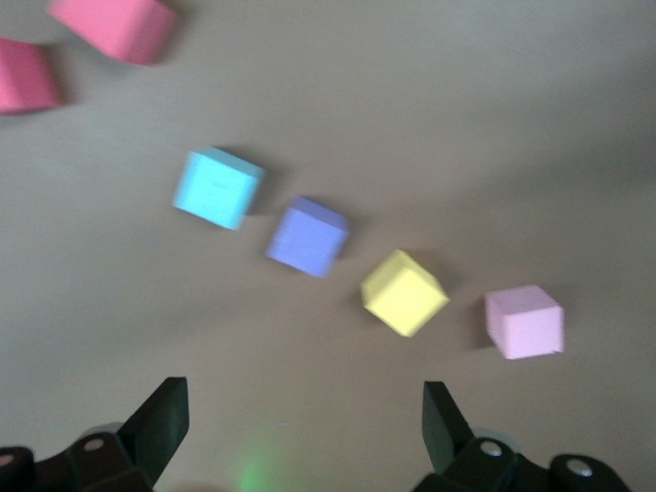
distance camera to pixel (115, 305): 50.0cm.
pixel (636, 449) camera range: 58.3cm.
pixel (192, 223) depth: 46.7cm.
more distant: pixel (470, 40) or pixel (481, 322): Pixel (481, 322).
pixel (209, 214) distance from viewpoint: 40.0cm.
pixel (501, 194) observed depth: 45.6cm.
